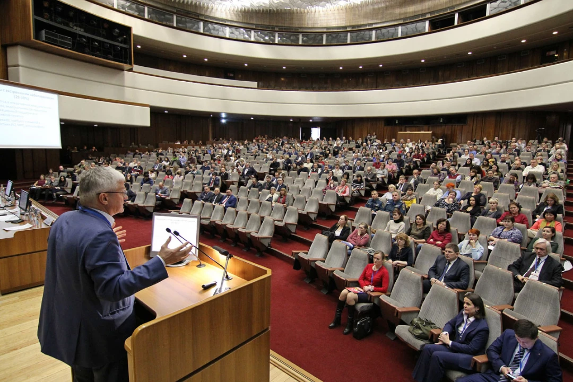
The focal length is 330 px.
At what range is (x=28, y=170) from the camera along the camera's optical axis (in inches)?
411

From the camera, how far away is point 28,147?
585cm

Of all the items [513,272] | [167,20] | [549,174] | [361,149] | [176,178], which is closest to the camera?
[513,272]

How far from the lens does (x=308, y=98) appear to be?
16375mm

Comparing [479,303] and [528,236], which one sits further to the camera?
[528,236]

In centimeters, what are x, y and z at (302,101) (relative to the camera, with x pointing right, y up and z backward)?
(78, 450, -1639)

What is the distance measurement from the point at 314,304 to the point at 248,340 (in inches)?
88.6

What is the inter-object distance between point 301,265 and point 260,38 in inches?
552

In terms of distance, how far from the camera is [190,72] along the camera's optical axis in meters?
16.4

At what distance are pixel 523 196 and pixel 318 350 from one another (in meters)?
4.15

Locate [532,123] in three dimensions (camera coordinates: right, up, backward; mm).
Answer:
(8723, 2399, -11609)

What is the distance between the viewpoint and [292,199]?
6.61m

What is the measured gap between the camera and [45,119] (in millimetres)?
6582

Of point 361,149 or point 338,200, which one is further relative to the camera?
point 361,149

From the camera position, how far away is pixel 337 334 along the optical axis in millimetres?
3238

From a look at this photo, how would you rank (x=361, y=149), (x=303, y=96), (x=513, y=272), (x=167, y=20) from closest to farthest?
(x=513, y=272), (x=361, y=149), (x=167, y=20), (x=303, y=96)

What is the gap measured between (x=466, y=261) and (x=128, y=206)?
7109mm

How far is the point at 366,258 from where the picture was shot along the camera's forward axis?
3783mm

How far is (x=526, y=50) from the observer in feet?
40.0

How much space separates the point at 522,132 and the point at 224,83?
42.3ft

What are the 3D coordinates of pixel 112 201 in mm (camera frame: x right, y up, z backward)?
(-722, -43, -1356)

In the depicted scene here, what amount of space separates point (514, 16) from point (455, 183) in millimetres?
7749

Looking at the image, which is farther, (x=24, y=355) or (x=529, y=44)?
(x=529, y=44)
